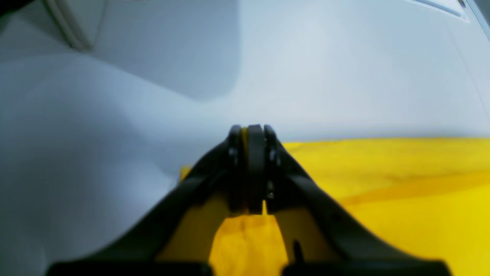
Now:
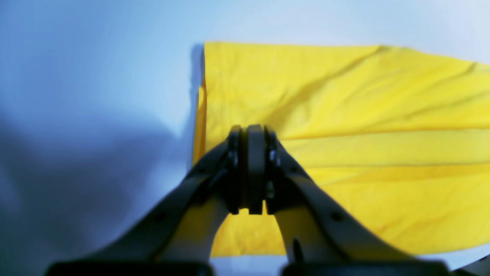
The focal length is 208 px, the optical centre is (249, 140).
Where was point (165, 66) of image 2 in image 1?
hidden
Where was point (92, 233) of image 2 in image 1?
out of view
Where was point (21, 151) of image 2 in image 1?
out of view
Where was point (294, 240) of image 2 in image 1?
on the gripper
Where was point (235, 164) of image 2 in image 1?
on the gripper
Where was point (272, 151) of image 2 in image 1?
on the gripper
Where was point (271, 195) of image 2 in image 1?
on the gripper
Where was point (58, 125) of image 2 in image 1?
out of view
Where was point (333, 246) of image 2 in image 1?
on the gripper
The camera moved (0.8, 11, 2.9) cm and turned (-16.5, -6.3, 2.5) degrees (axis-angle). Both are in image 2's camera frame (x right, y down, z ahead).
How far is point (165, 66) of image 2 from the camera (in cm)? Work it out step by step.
In image 1: hidden, so can't triangulate
Depth ≈ 20.1 cm
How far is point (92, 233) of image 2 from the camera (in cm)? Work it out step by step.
In image 1: out of view, so can't triangulate
Depth ≈ 20.1 cm
